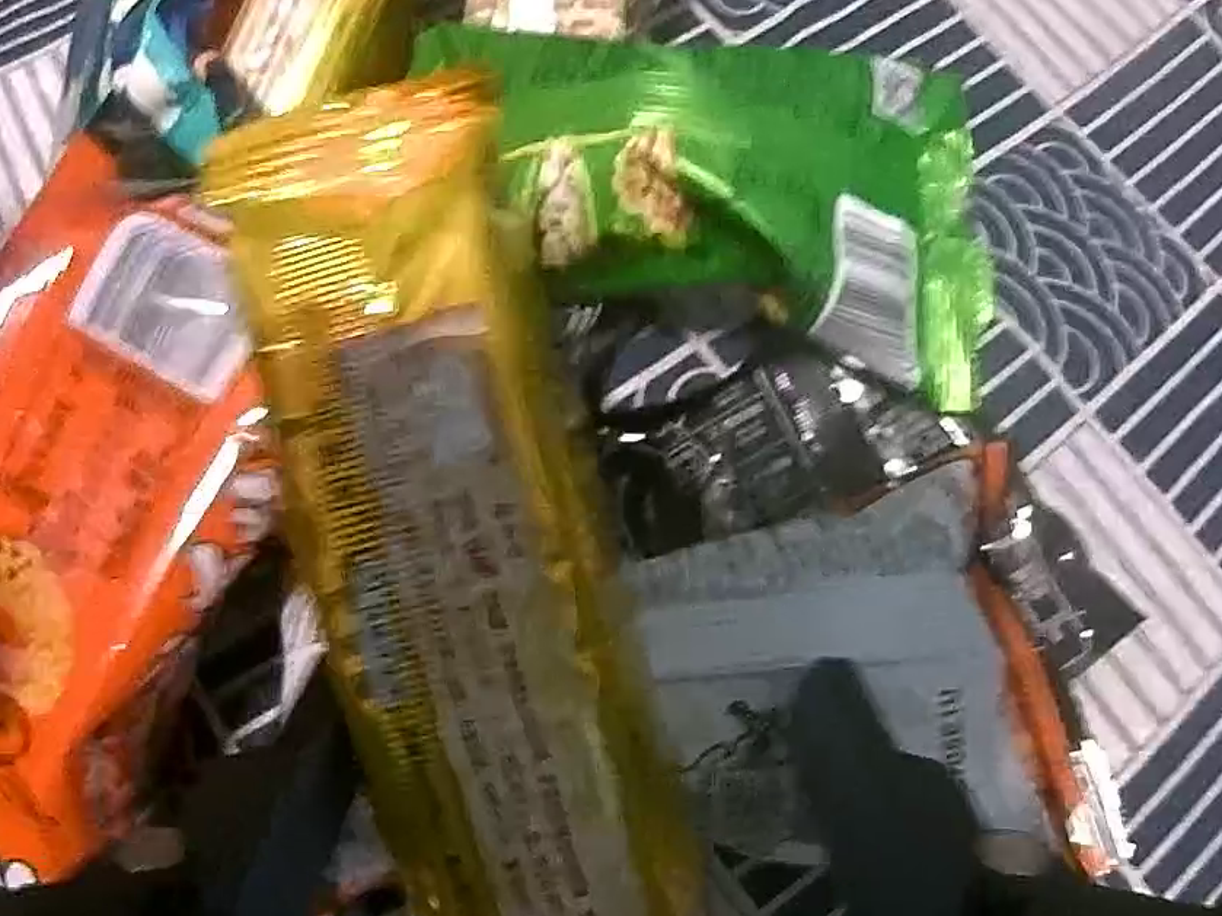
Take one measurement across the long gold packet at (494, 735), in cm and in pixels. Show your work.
Physical size ≈ 3.3 cm
Edge pixels: (364, 771), (649, 694)
Apparent size = sqrt((649 - 364)^2 + (771 - 694)^2) = 295 px
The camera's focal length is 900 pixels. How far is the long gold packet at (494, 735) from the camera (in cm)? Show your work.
Depth = focal length * physical size / apparent size = 900 * 3.3 / 295 = 10.1 cm
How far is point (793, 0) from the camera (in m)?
0.24
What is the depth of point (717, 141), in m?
0.15
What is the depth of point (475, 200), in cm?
10.0
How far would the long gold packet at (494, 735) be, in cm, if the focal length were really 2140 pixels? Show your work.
Depth = focal length * physical size / apparent size = 2140 * 3.3 / 295 = 23.9 cm
